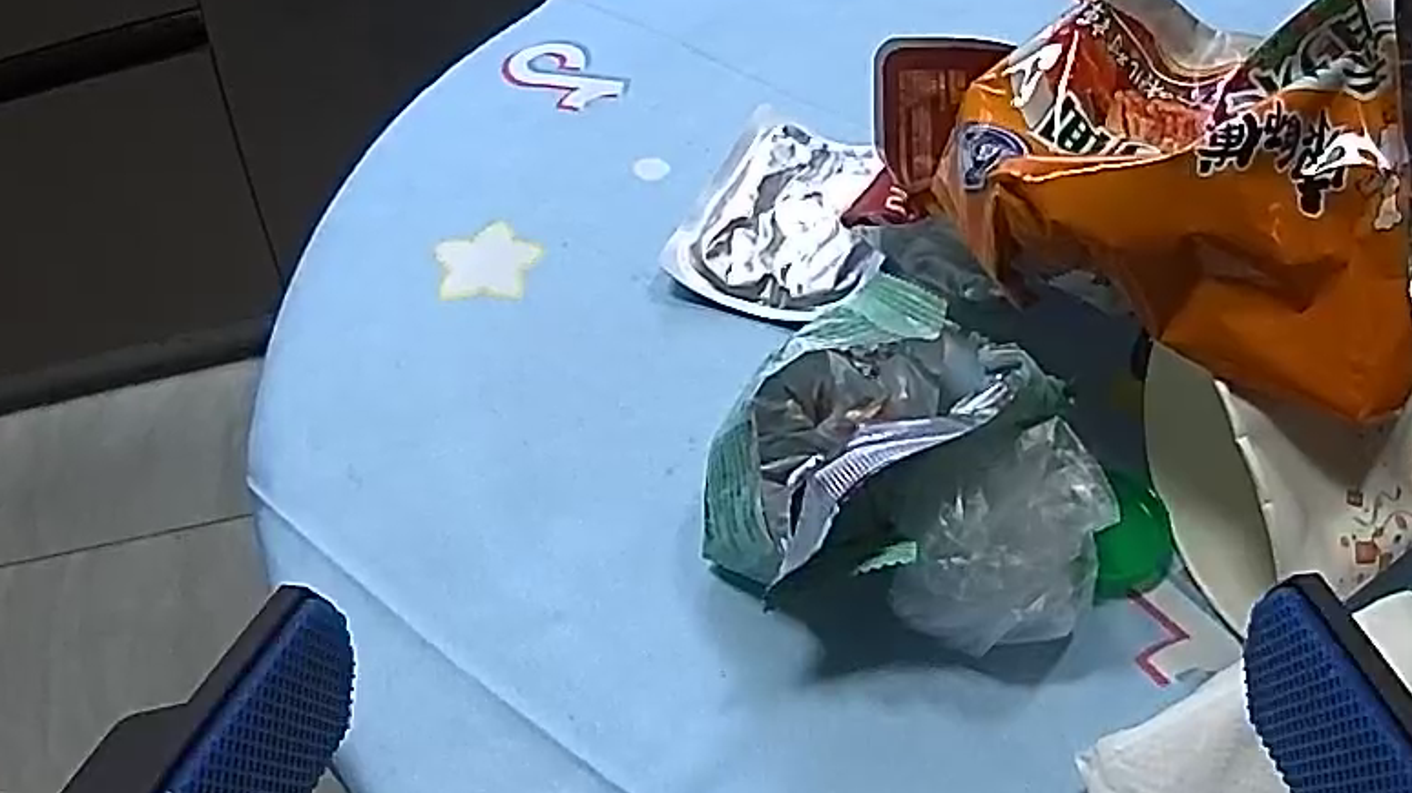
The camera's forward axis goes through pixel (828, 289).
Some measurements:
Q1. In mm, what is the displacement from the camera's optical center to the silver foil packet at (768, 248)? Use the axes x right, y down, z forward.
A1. (-13, -14, 358)

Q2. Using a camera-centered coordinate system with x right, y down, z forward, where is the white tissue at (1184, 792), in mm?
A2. (82, 109, 218)

